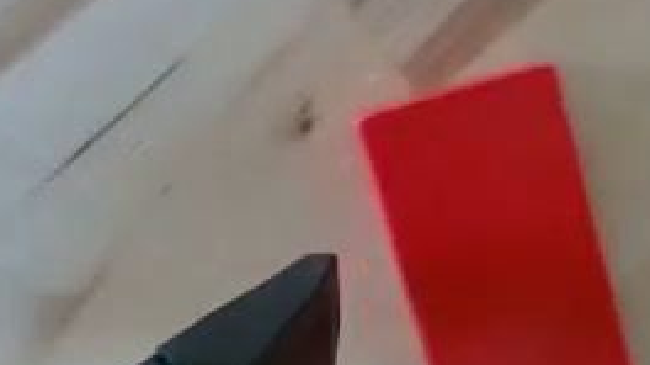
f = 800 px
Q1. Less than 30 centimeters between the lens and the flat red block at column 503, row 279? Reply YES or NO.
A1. YES

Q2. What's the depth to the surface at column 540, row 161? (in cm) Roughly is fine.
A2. 11 centimeters

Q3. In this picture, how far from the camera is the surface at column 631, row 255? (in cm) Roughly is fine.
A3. 13 centimeters

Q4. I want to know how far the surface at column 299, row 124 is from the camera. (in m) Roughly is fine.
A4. 0.13 meters

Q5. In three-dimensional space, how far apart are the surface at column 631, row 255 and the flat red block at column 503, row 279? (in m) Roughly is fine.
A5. 0.03 meters

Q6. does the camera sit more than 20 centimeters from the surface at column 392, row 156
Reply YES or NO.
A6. NO

